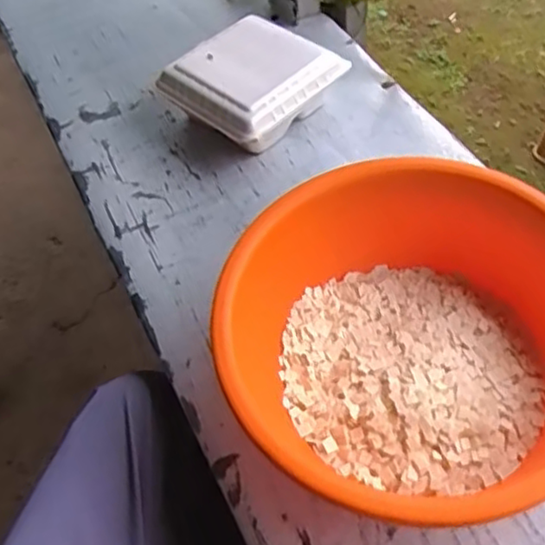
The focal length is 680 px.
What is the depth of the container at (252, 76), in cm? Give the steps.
Endpoints: (156, 83), (350, 62)
Real size ~ 24.1 cm
Size in pixels = sqrt((350 - 156)**2 + (83 - 62)**2) = 195 px
Distance = focal length * real size / size in pixels = 680 * 24.1 / 195 = 84.0 cm
